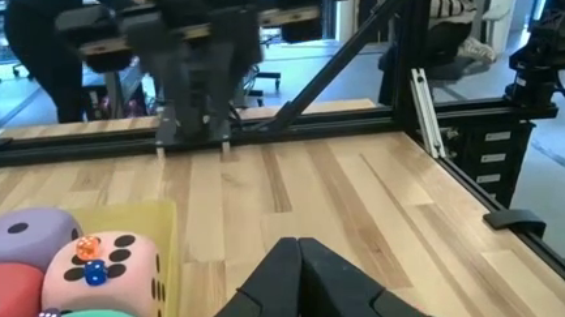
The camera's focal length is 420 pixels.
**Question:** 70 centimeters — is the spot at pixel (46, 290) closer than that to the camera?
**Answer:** Yes.

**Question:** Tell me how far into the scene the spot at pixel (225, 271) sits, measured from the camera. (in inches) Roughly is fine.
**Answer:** That's 17 inches.

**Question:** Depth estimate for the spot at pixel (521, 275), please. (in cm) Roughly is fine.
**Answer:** It's roughly 41 centimeters from the lens.

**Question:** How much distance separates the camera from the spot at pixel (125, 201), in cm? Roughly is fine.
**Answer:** It's 56 centimeters away.

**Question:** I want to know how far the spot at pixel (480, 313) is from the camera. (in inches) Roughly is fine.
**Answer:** Approximately 15 inches.

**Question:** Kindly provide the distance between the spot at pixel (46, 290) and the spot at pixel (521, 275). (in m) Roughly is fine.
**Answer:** About 0.42 meters, straight-line.

